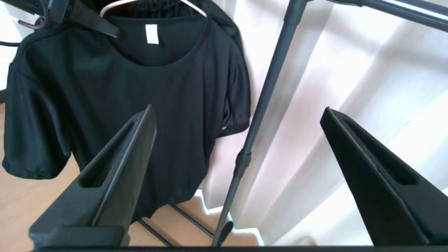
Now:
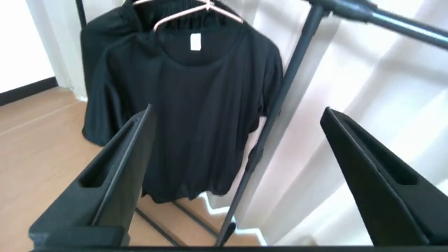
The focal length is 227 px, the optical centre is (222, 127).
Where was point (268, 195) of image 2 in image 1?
[264, 194]
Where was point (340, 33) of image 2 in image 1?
[333, 19]
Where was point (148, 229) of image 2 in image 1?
[142, 232]
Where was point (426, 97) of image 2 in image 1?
[435, 90]
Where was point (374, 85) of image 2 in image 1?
[374, 77]
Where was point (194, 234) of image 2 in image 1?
[190, 235]
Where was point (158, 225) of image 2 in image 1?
[153, 228]
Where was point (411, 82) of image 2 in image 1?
[416, 73]
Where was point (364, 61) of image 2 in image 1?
[362, 51]
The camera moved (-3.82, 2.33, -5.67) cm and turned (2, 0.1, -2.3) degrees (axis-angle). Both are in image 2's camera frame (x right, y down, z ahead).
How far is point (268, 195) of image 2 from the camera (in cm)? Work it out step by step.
Same point in image 1: (264, 194)
Lens distortion: small
Without the rotation = (264, 194) rotated by (-2, -0.1, 2.3) degrees = (261, 204)
Parallax in y = 204 - 195 = 9 px, too small to triangulate
Depth: about 102.9 cm
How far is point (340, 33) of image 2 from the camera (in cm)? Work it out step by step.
Same point in image 1: (333, 19)
Lens distortion: small
Without the rotation = (333, 19) rotated by (-2, -0.1, 2.3) degrees = (335, 33)
Parallax in x = 335 - 340 = -5 px, too small to triangulate
Depth: about 48.5 cm
